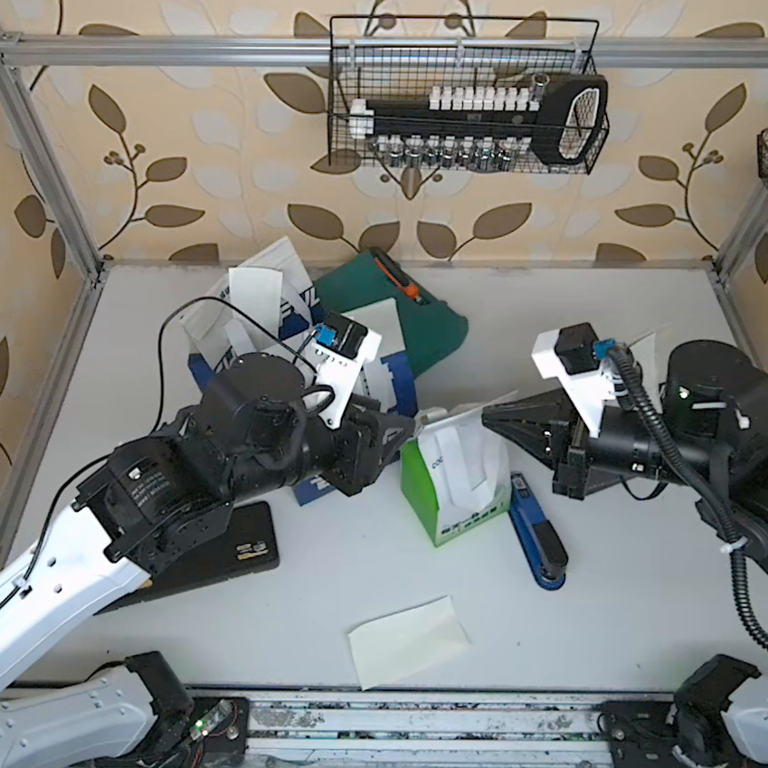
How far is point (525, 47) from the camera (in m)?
0.92
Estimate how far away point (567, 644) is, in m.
0.83
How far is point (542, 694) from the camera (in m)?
0.79
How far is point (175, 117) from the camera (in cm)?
103.2
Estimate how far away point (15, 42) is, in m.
0.92
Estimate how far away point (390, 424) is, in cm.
58.5
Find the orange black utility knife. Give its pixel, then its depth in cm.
(381, 258), 110.2 cm
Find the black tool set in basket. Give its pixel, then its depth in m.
(562, 118), 0.854 m
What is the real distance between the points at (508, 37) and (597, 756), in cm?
91.2
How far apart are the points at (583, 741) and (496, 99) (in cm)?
76.8
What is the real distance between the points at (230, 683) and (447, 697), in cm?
26.1
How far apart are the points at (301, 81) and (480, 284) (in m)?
0.47
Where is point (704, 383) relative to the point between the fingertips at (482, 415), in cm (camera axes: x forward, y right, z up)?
-14.6, 13.5, 4.2
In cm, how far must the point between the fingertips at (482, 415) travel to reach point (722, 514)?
21.3
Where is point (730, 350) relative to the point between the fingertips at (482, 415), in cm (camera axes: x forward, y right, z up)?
-12.4, 16.6, 6.5
